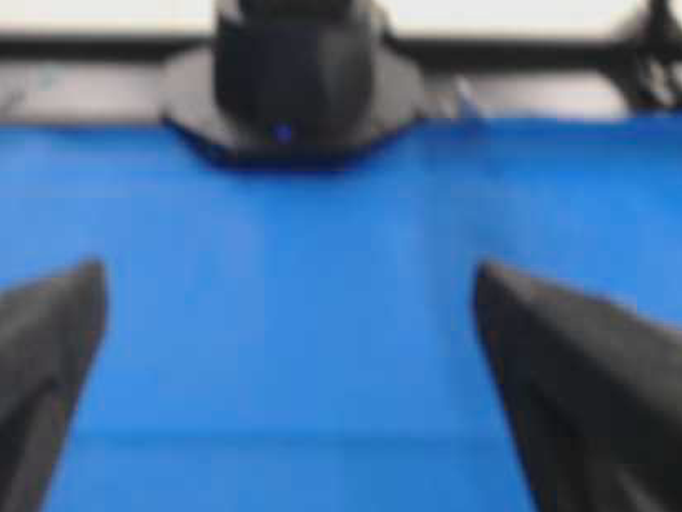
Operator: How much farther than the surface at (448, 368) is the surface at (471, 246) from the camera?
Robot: approx. 10.4 cm
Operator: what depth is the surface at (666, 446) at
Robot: approx. 9.9 cm
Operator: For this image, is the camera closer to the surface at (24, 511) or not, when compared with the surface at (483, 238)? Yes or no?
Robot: yes
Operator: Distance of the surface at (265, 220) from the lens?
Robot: approx. 70.9 cm
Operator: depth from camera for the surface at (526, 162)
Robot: approx. 79.1 cm
